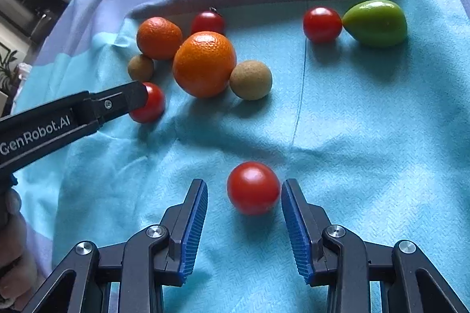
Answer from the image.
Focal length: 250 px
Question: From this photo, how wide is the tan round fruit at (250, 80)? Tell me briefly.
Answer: The tan round fruit at (250, 80): about 27mm.

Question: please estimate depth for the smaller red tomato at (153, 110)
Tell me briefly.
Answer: The camera is 176mm from the smaller red tomato at (153, 110).

